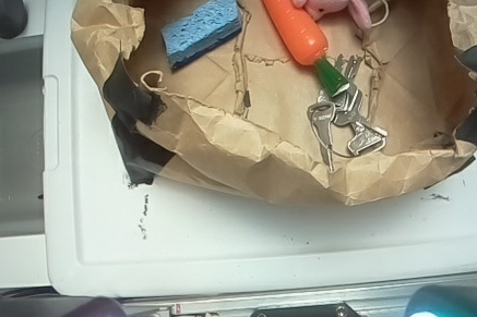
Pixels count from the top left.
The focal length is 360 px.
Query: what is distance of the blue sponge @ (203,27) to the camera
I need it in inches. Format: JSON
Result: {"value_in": 11.3}
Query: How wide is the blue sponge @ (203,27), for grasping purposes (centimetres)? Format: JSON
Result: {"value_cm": 3.3}
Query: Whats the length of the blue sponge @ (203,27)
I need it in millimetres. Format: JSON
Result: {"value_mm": 70}
